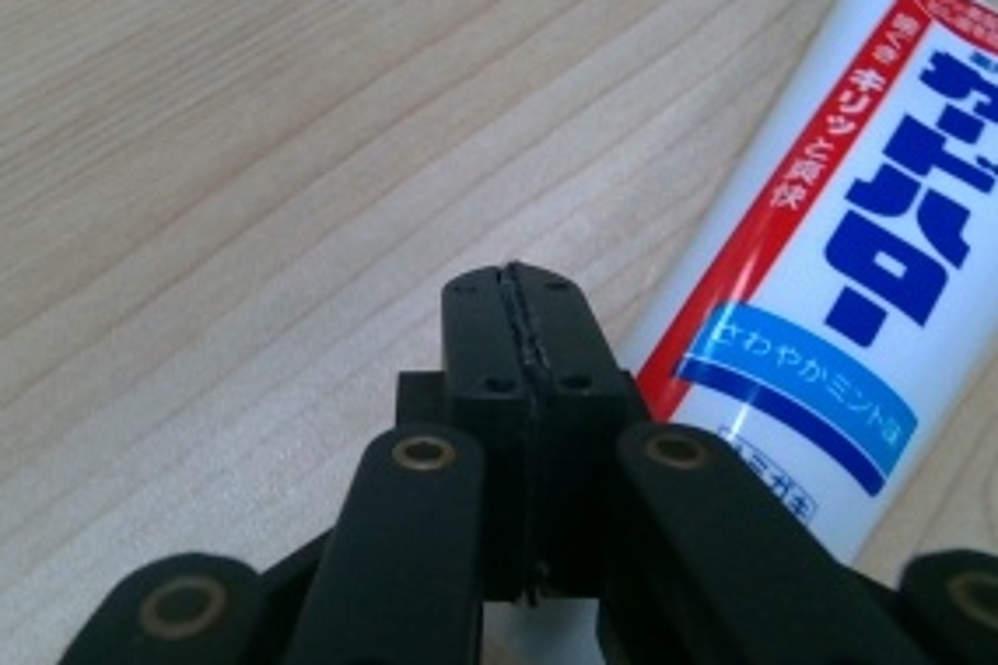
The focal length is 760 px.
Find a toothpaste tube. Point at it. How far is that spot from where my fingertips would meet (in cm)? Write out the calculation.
Where the fingertips would meet: at (488, 337), depth ≈ 11.4 cm
Toothpaste tube: at (859, 267), depth ≈ 12.1 cm
Forward = object depth - fingertip depth = 12.1 - 11.4 = 0.7 cm
Right of the fingertips ≈ 6.0 cm
Down from the fingertips ≈ -1.1 cm
Straight-line distance = √(forward² + right² + down²) = √(0.7² + 6.0² + (-1.1)²) = 6.1 cm
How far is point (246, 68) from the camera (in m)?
0.153
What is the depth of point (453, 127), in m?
0.149
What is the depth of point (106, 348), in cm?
13.5
